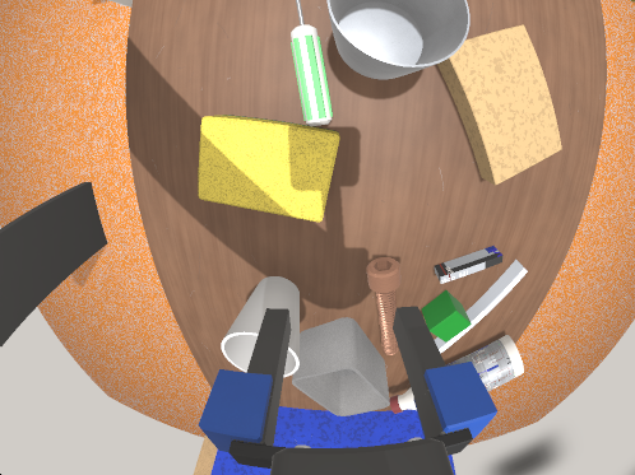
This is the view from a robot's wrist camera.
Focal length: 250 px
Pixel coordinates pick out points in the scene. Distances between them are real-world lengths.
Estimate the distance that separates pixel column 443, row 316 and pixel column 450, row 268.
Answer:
5.2 centimeters.
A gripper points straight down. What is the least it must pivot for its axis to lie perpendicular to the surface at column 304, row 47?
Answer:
7 deg.
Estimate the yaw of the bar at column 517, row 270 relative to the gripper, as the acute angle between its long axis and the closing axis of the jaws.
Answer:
59 deg.
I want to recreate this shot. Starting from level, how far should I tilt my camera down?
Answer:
62 deg.
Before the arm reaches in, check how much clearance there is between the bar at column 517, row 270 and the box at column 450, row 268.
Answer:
3.9 centimeters.
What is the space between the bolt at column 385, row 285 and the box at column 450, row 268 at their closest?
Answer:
3.8 centimeters.
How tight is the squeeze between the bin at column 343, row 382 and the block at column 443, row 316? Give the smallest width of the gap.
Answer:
7.4 centimeters.
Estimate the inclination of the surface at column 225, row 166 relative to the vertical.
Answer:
90 deg.
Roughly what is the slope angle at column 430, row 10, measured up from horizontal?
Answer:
87 deg.
